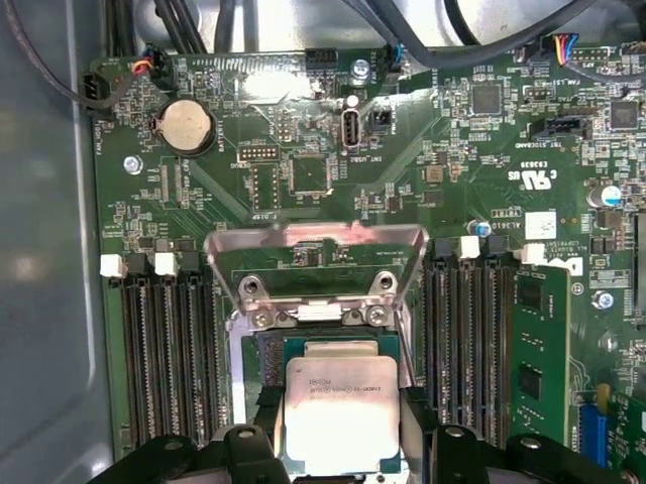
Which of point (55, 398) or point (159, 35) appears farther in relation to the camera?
point (159, 35)

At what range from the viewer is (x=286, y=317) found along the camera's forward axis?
163mm

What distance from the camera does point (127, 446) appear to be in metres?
0.169

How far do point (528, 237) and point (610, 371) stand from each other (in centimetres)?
6.9

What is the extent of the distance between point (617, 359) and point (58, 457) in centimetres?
22.3

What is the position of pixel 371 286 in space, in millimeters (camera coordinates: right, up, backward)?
(21, -17, -167)

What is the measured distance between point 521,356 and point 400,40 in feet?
0.414

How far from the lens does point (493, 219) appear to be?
167 millimetres

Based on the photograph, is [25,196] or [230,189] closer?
[25,196]

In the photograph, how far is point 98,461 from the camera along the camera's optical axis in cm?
16.4

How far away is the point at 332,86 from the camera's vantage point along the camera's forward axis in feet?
0.535

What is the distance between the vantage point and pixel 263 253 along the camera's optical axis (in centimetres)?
16.6

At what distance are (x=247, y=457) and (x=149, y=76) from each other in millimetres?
135

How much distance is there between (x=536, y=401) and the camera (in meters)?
0.149

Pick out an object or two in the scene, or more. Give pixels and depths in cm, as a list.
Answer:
- cpu cover (314, 238): 16.6 cm

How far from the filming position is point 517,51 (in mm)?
163

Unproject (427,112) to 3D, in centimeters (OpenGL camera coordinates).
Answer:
(4.4, 5.5, -16.4)
